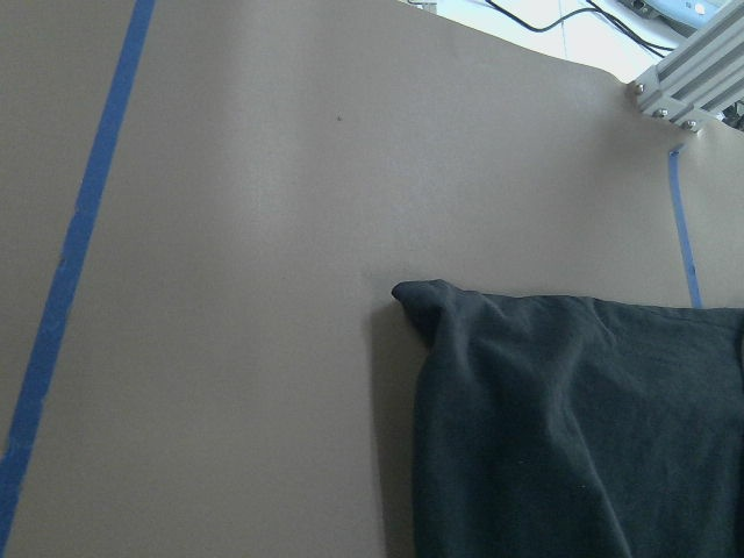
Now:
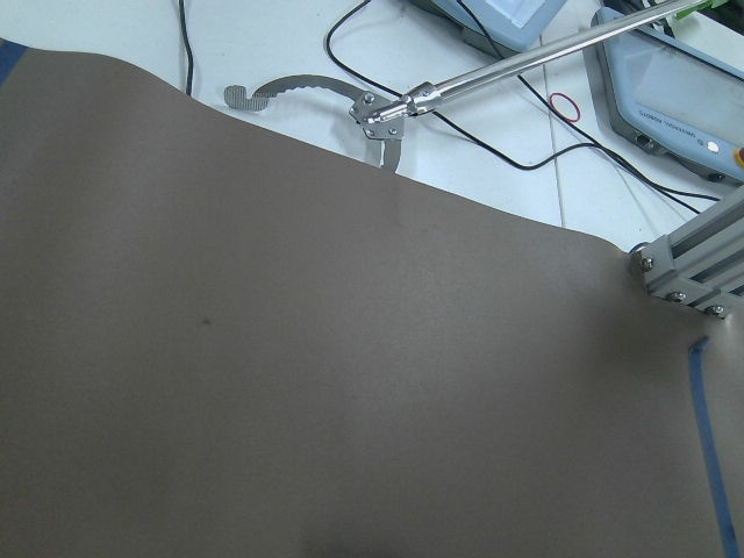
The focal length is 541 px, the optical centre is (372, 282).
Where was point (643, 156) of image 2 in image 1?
[637, 19]
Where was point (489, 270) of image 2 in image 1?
[523, 91]
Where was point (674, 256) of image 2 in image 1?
[660, 80]
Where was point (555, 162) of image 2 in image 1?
[562, 24]
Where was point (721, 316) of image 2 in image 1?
[694, 130]
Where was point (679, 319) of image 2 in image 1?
[662, 131]
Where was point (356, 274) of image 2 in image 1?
[430, 92]
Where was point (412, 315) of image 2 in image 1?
[471, 121]
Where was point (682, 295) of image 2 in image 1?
[665, 112]
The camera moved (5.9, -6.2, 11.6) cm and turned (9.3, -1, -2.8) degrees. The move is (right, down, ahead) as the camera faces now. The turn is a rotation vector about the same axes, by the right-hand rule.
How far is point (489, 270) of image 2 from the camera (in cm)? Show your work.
Same point in image 1: (523, 91)
Lens distortion: small
Corrected for the turn = (523, 91) rotated by (-9.3, 1, 2.8) degrees = (534, 192)
Disparity in y = 192 - 270 = -78 px
Pixels from centre = 192 - 282 = -90 px
Depth = (focal length × move down - pixels from centre × move ahead) / disparity = (541 × (-6.2) - (-90) × 11.6) / (-78) = (-3354.2 - (-1044)) / (-78) = -2310.2 / (-78) = 29.6 cm
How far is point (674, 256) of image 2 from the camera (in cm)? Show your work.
Same point in image 1: (660, 80)
Lens distortion: small
Corrected for the turn = (660, 80) rotated by (-9.3, 1, 2.8) degrees = (667, 187)
Disparity in y = 187 - 256 = -69 px
Pixels from centre = 187 - 282 = -95 px
Depth = (focal length × move down - pixels from centre × move ahead) / disparity = (541 × (-6.2) - (-95) × 11.6) / (-69) = (-3354.2 - (-1102)) / (-69) = -2252.2 / (-69) = 32.6 cm
